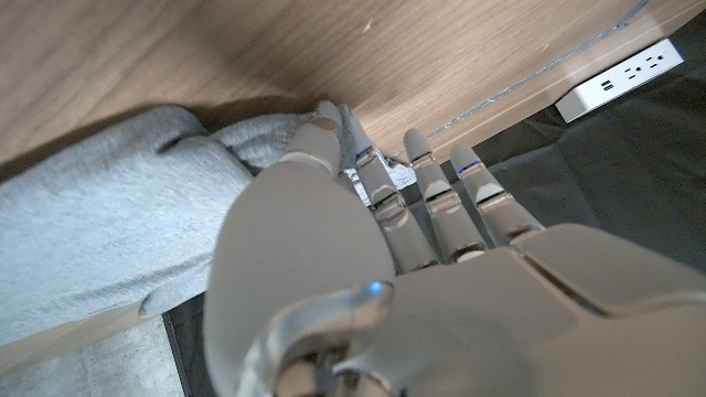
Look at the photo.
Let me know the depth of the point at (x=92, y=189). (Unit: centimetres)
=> Around 10.9 centimetres
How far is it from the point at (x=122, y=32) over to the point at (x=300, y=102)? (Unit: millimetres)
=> Around 79 millimetres
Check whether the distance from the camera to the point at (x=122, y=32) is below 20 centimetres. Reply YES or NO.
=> YES
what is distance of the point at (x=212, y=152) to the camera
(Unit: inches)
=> Around 4.4 inches
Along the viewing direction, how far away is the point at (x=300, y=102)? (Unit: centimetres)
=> Around 14.3 centimetres
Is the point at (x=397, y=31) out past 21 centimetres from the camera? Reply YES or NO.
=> NO
